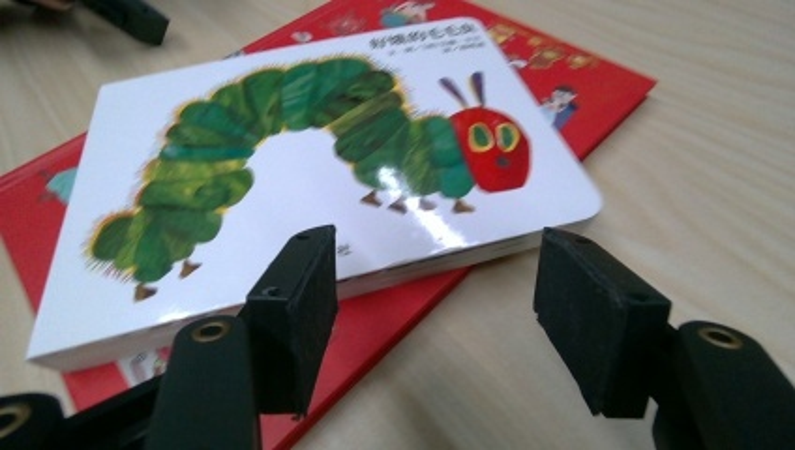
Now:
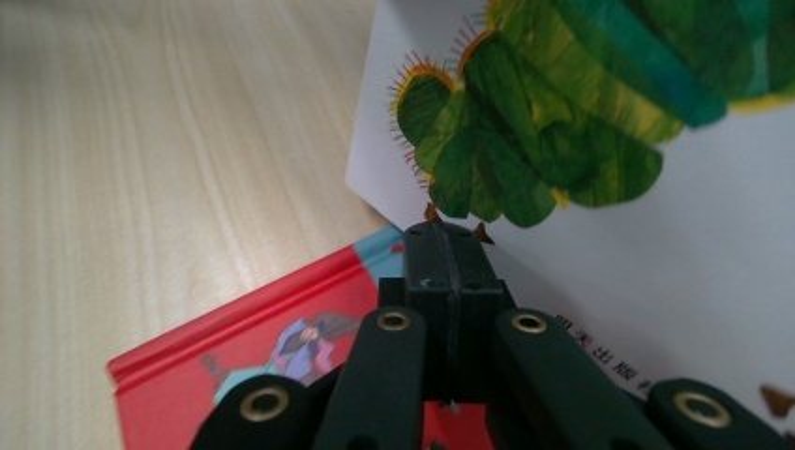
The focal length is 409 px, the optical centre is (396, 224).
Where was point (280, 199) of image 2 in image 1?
[94, 106]
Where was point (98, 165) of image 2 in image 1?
out of view
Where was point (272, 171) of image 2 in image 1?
[90, 95]
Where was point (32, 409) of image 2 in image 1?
out of view
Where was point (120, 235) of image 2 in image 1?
out of view
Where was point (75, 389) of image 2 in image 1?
out of view
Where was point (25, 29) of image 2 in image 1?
out of view
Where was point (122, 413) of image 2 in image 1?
out of view
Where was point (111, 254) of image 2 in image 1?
out of view
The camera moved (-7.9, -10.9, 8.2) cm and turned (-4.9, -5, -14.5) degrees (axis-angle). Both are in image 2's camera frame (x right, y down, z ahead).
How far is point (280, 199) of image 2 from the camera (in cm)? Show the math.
Match in image 1: (94, 106)
Lens distortion: small
Without the rotation = (94, 106) rotated by (4.9, 5, 14.5) degrees = (178, 8)
Parallax in y = 8 − 199 = -191 px
Pixels from centre = 8 − 224 = -216 px
Depth = (focal length × move down − pixels from centre × move ahead) / parallax = (409 × (-10.9) − (-216) × 8.2) / (-191) = (-4458.1 − (-1771.2)) / (-191) = -2686.9 / (-191) = 14.1 cm
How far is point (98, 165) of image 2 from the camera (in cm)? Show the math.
Match in image 1: out of view, so can't triangulate
Depth by eye ≈ 14.7 cm
